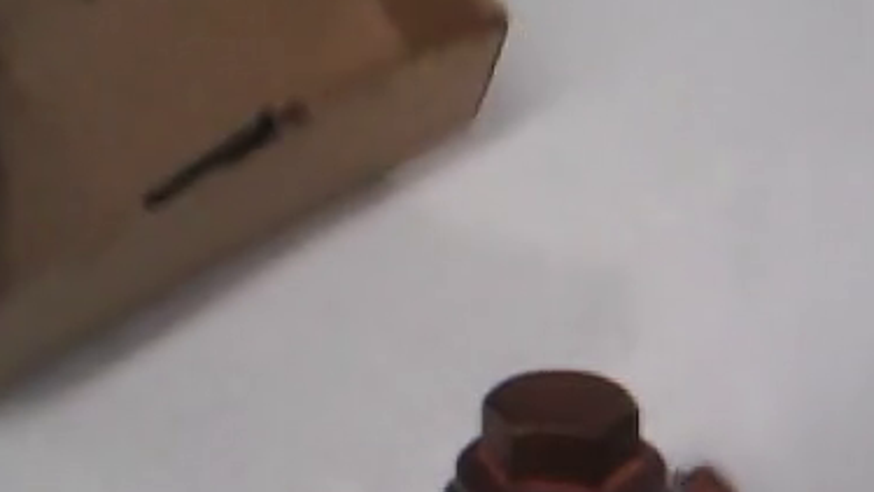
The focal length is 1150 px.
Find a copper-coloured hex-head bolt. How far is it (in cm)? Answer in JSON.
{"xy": [562, 451], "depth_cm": 10.4}
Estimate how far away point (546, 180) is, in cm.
31.8
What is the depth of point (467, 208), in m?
0.31
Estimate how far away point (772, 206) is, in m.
0.33
